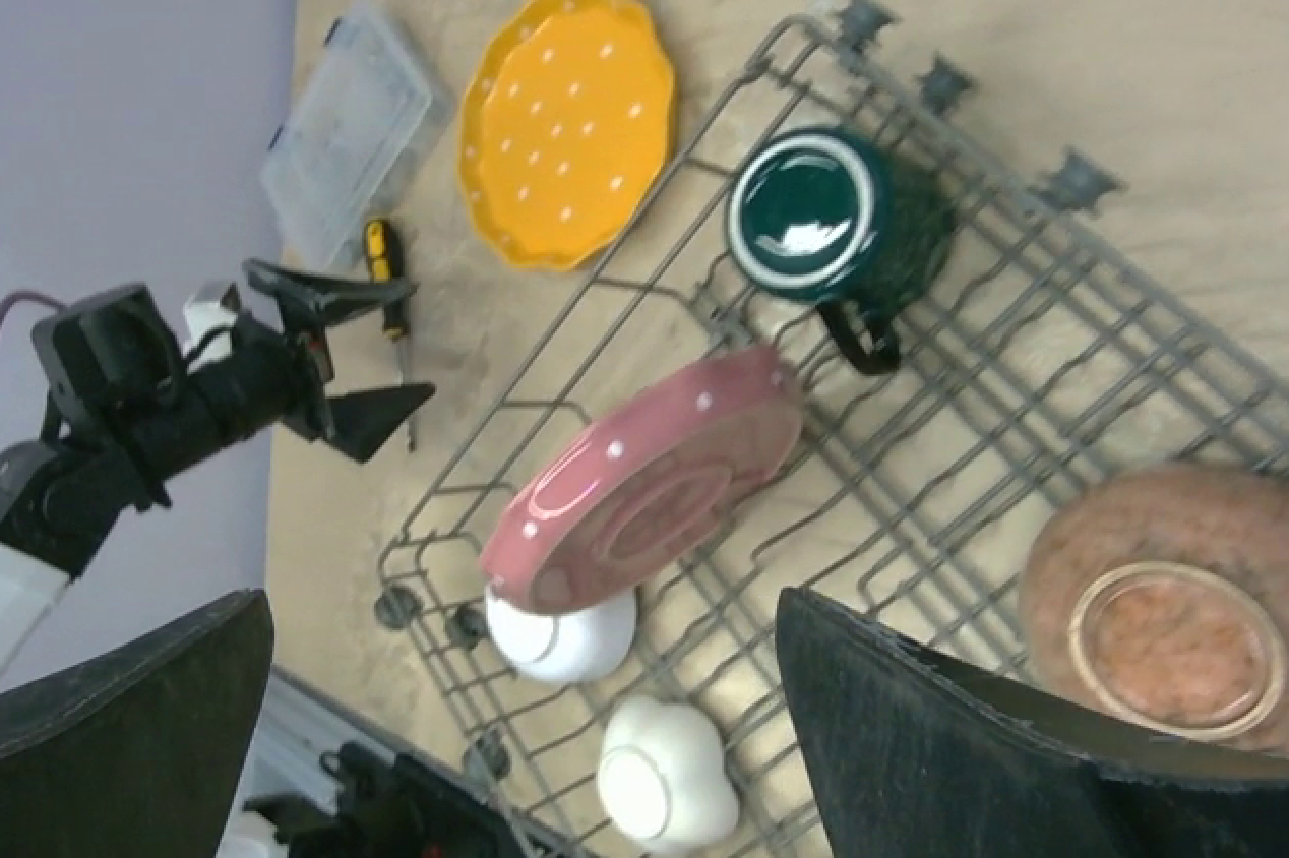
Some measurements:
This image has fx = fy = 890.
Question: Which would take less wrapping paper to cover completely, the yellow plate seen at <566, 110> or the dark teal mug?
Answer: the dark teal mug

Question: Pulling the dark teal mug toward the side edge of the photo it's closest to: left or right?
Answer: right

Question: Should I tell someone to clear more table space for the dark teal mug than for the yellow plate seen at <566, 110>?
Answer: no

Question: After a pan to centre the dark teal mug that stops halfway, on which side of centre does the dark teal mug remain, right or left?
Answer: right

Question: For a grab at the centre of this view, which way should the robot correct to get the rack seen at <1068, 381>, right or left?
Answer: right

